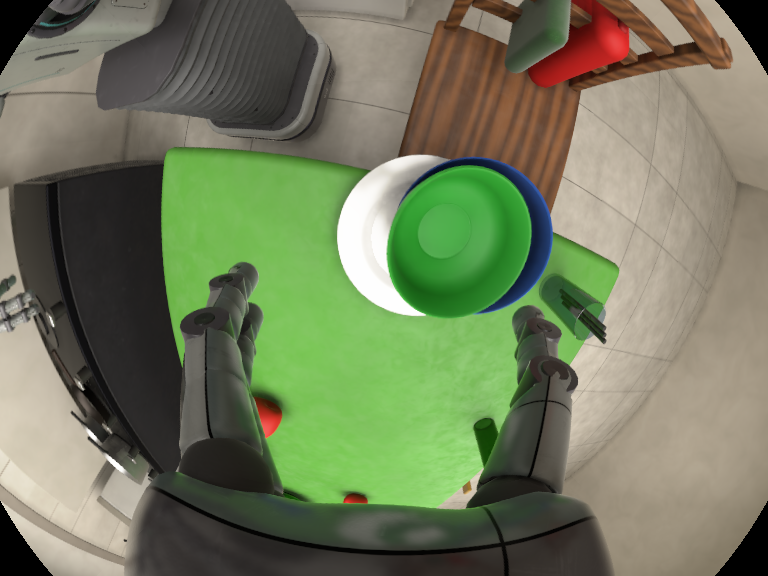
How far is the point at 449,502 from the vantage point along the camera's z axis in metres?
2.576

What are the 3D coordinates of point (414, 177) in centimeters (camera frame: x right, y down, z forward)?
(4.4, -15.9, 35.7)

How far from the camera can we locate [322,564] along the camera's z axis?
0.017 metres

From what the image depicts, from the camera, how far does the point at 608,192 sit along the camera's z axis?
1.060 metres

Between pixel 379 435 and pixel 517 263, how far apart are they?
1.792 feet

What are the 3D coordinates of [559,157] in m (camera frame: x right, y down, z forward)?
(0.507, -0.377, 0.582)

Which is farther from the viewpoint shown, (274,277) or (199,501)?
(274,277)

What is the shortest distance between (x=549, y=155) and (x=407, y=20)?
945mm

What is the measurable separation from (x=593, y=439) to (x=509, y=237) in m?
3.533

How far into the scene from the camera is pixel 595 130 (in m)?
0.923

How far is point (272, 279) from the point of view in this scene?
442 millimetres

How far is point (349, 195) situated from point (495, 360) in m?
0.432

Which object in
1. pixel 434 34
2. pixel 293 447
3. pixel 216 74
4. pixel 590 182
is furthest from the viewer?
pixel 590 182

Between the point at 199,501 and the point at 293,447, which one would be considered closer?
the point at 199,501

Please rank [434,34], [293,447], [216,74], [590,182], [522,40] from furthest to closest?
1. [590,182]
2. [293,447]
3. [434,34]
4. [216,74]
5. [522,40]

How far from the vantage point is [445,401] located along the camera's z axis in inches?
22.18

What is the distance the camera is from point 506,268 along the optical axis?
1.159 feet

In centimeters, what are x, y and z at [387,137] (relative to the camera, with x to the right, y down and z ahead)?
(1.5, -65.7, 102.7)

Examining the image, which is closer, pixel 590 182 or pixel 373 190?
pixel 373 190

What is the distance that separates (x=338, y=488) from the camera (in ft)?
2.600

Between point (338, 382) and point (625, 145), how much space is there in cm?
188.4

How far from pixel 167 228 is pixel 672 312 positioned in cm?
329.6

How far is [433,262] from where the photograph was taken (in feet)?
1.259
